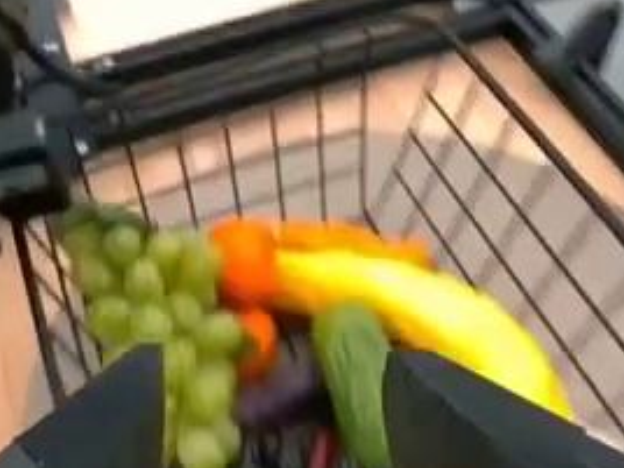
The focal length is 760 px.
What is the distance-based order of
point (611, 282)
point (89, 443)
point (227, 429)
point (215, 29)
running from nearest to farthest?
point (89, 443) < point (227, 429) < point (611, 282) < point (215, 29)

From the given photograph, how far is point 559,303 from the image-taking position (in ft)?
1.416

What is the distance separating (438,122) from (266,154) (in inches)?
4.58

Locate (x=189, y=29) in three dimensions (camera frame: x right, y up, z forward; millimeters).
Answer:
(-93, 153, 564)

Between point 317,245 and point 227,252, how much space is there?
5.2 cm

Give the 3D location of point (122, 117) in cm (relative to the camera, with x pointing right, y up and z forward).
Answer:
(-12.7, 7.8, 49.7)

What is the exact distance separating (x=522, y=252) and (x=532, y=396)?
147 millimetres

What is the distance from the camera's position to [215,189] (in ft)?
1.578

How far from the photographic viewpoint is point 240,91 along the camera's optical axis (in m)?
0.519

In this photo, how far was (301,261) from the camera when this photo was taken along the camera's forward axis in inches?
14.37

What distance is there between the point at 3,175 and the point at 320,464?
0.540 ft

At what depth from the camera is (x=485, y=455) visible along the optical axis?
7.9 cm

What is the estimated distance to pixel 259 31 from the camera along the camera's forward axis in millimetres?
543

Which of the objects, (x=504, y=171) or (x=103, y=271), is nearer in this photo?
(x=103, y=271)

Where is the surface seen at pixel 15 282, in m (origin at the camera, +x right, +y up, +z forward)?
(-0.177, -0.029, 0.434)

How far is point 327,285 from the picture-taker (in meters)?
0.358

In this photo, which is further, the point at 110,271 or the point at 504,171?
the point at 504,171

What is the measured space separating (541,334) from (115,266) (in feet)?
0.773

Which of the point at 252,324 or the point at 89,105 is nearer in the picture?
the point at 252,324

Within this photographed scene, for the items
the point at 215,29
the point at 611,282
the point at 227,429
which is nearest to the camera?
the point at 227,429

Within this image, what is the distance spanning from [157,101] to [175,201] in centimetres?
8.0

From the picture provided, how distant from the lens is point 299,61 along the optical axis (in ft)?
1.758

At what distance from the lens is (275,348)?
0.332 m
